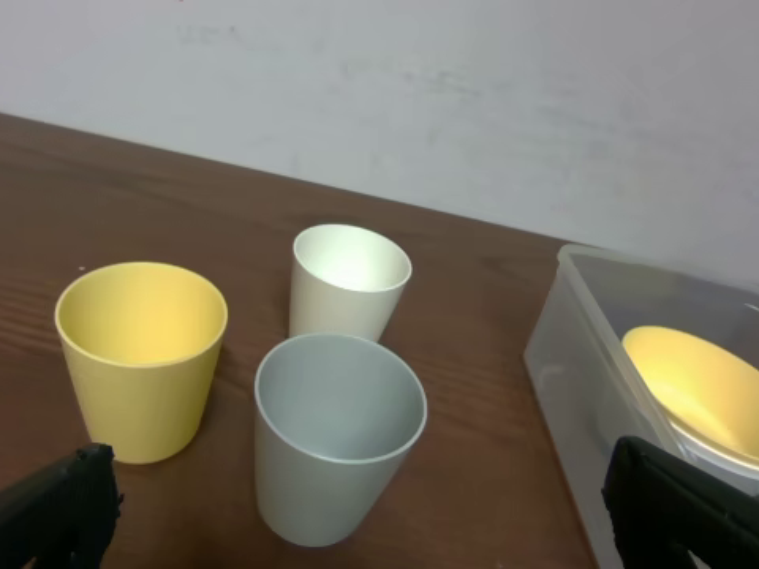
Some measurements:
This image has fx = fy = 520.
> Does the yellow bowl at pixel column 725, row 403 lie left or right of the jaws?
right
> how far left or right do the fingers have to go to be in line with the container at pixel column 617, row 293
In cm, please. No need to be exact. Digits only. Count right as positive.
+20
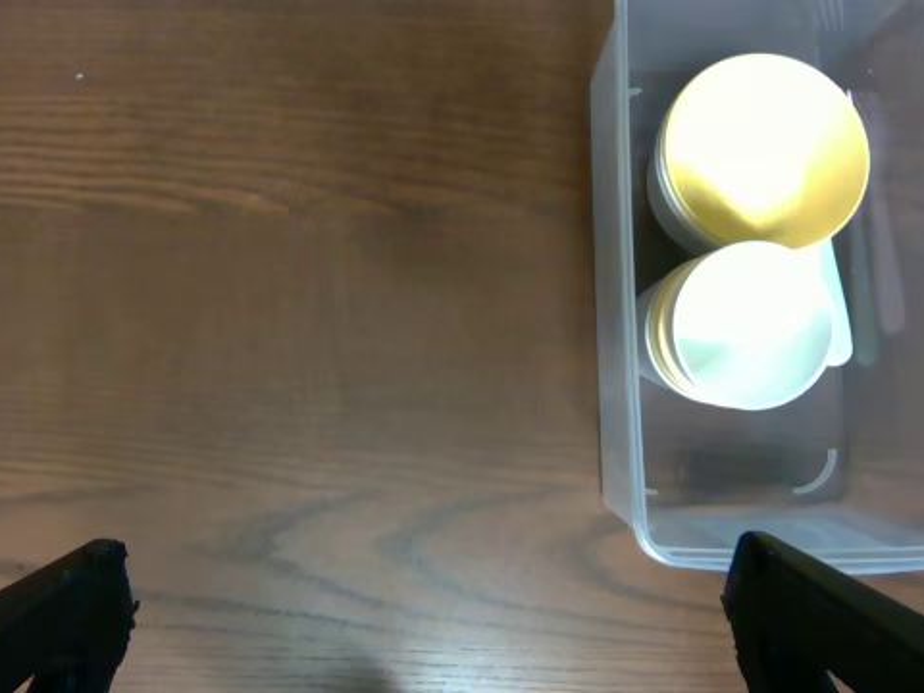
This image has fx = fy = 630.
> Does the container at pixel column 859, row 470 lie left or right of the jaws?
right
